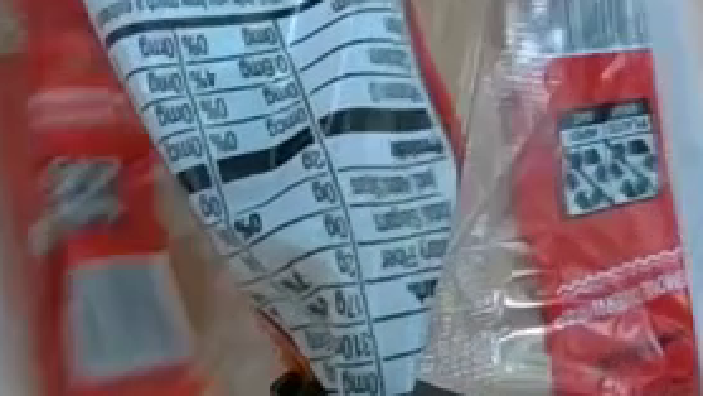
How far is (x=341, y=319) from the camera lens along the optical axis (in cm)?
9.0

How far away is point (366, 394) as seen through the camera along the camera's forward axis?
8.7 cm

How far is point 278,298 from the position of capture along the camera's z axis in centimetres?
9.2

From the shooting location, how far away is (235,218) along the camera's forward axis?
0.092m

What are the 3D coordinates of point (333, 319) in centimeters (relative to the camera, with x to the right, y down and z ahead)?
(-0.2, 1.3, 9.0)

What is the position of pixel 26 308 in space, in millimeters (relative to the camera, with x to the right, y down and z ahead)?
(-99, 34, 238)

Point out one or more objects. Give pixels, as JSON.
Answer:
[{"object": "red popcorn bag", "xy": [270, 89]}]

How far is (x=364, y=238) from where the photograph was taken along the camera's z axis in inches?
3.67

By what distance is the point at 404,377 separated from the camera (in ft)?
0.291

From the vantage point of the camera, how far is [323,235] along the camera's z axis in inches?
3.64

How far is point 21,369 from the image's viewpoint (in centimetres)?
23.5
